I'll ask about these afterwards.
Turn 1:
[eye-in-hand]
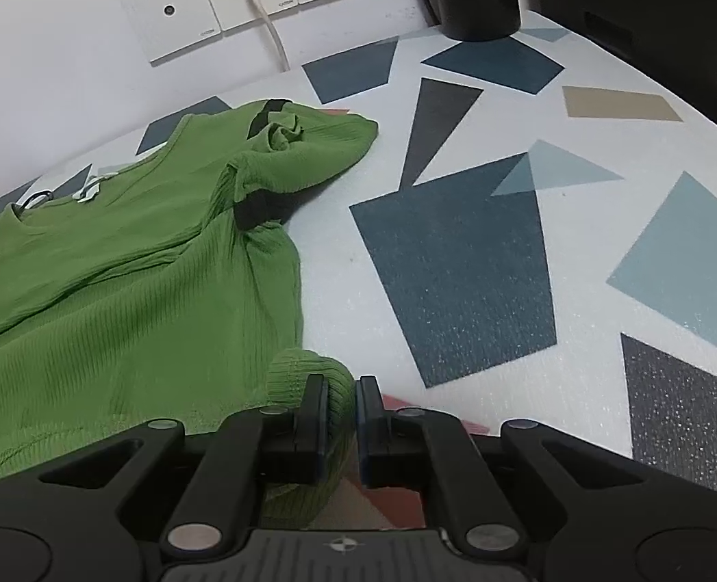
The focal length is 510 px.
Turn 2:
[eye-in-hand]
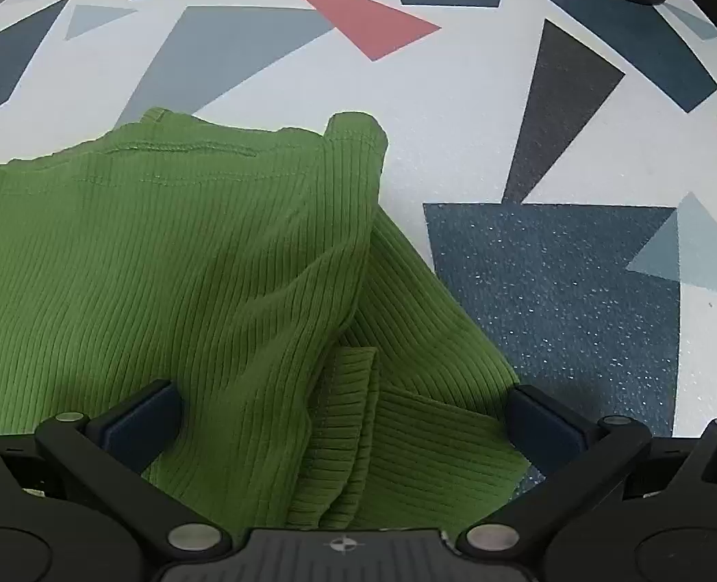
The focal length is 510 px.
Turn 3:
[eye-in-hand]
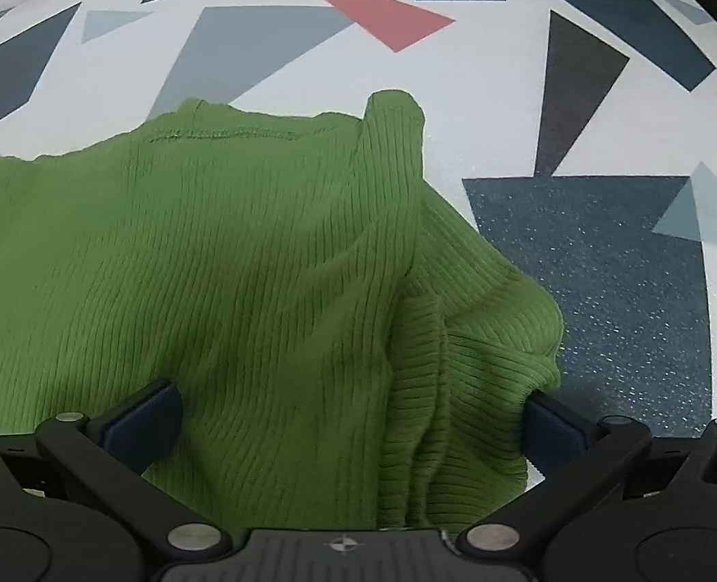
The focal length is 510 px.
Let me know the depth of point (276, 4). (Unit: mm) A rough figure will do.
In this image, the depth of point (276, 4) is roughly 280 mm.

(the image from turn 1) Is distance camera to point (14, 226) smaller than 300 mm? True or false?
false

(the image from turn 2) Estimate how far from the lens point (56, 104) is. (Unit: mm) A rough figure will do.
Point (56, 104) appears at a camera distance of 234 mm.

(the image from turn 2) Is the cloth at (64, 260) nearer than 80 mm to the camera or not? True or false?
false

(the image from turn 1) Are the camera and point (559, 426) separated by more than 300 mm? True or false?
false

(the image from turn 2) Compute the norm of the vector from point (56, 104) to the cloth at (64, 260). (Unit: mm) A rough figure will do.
Straight-line distance, point (56, 104) to the cloth at (64, 260): 141 mm.

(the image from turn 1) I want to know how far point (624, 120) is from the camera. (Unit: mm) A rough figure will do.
The estimated depth of point (624, 120) from the camera is 301 mm.

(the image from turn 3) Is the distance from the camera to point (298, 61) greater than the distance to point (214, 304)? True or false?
true

